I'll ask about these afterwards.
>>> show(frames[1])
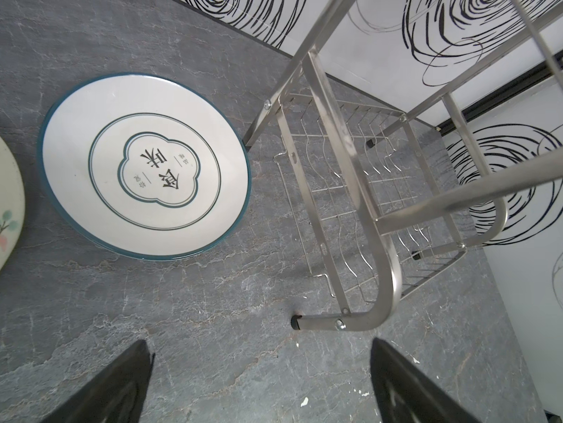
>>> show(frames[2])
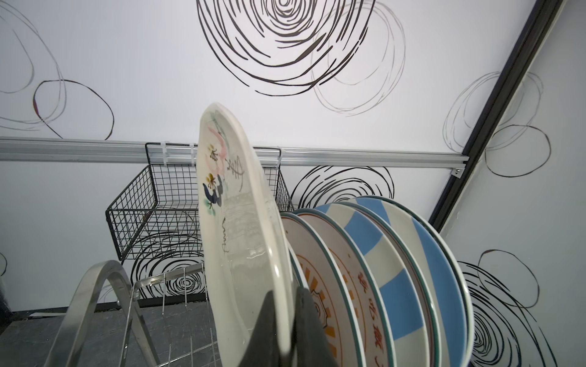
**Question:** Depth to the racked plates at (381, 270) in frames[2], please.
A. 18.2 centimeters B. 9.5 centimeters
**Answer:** A

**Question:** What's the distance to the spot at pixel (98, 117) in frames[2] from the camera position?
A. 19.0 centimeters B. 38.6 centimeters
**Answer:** B

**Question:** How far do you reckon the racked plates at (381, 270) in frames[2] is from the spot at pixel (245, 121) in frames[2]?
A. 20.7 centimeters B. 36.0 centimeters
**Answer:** B

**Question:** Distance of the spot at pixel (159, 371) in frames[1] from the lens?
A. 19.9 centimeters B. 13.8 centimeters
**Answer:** A

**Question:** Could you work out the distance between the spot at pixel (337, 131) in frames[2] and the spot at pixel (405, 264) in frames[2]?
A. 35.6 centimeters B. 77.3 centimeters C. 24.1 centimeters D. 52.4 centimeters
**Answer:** A

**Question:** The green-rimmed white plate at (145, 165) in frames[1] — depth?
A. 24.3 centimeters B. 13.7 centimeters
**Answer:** A

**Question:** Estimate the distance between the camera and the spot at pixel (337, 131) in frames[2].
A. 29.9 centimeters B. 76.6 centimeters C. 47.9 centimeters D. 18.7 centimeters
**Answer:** C

